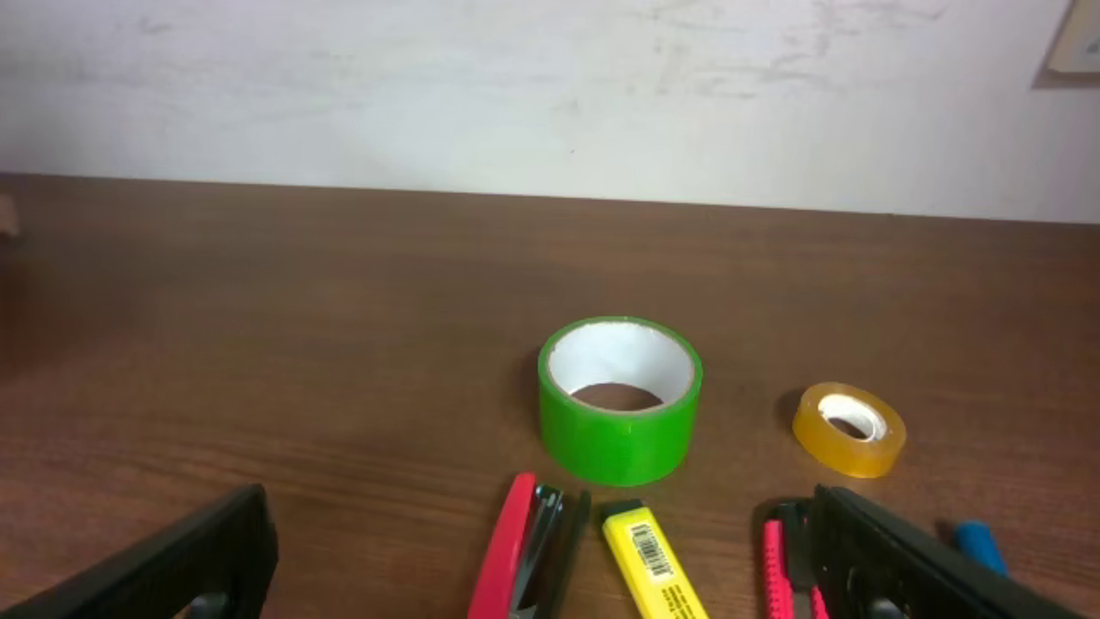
Question: how wide would u say the green-edged tape roll at (621, 447) is
Tell me briefly.
Answer: About 8.0 cm across.

Question: Which is the more distant of the yellow pen and the green-edged tape roll at (621, 447)? Tell me briefly.
Answer: The green-edged tape roll is the more distant one.

Question: So how far away from us is the blue marker in this picture? Tell me briefly.
Answer: Looks like 25.2 cm.

